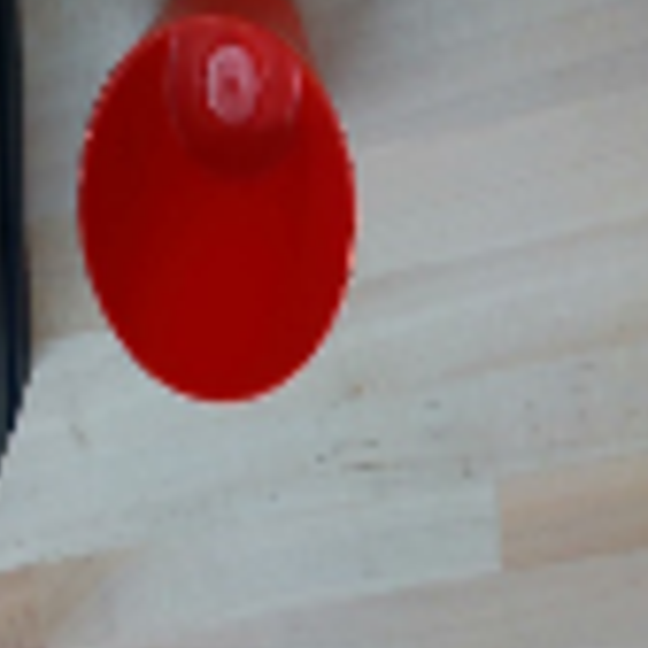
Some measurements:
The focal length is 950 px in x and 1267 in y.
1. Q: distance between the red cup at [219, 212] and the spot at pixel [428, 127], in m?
0.076 m
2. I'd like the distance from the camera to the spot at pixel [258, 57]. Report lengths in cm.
31.5 cm
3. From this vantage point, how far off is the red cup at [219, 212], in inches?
12.1 in
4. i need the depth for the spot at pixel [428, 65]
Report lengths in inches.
12.7 in
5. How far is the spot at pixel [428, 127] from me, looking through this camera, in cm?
32.9 cm
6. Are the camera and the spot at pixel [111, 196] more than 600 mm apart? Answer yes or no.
no
